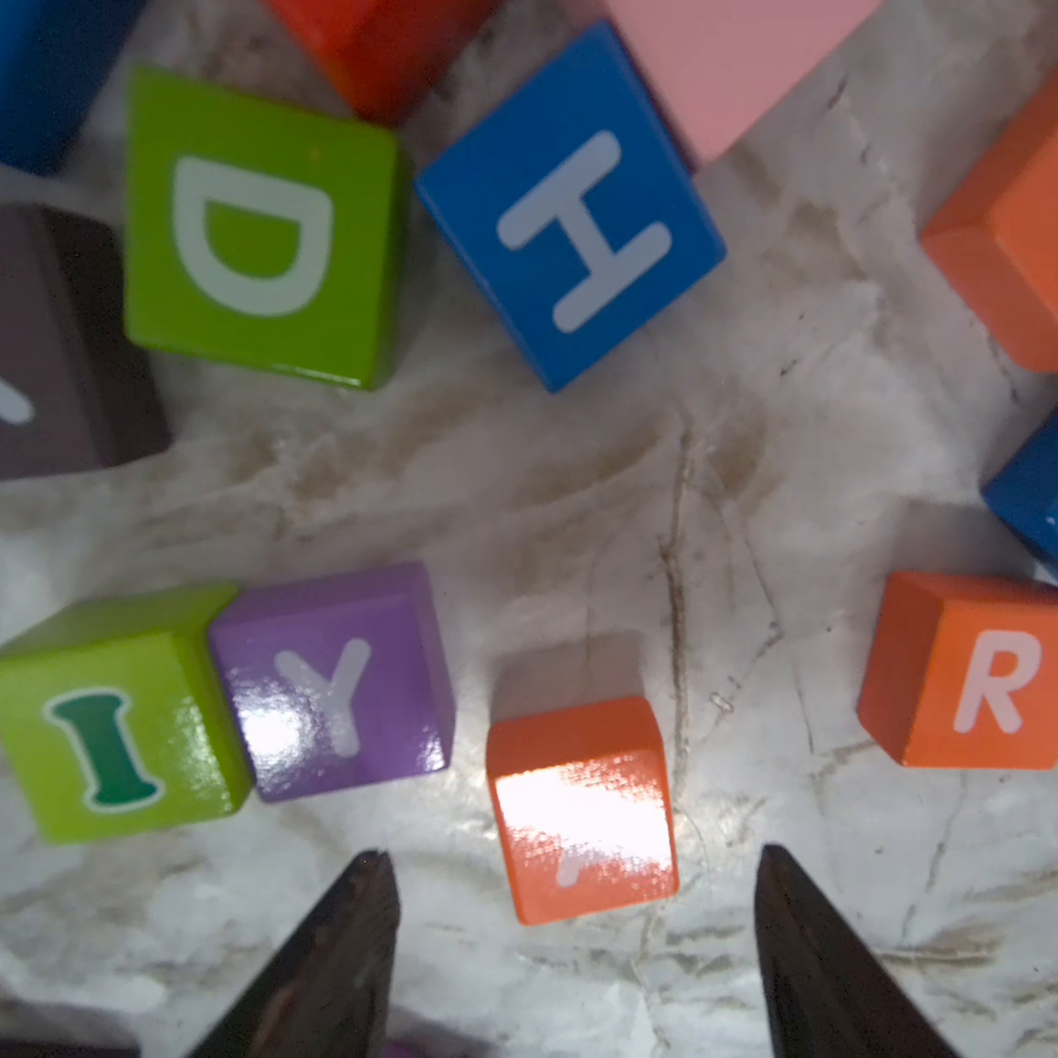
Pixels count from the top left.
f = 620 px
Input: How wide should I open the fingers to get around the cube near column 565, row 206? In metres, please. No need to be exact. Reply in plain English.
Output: The cube near column 565, row 206 is roughly 0.03 m across.
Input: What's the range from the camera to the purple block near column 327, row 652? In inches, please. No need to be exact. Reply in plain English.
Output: The depth of the purple block near column 327, row 652 is 3 in.
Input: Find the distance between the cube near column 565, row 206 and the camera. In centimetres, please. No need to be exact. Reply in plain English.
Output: Relative to the camera, the cube near column 565, row 206 sits at a depth of 8 cm.
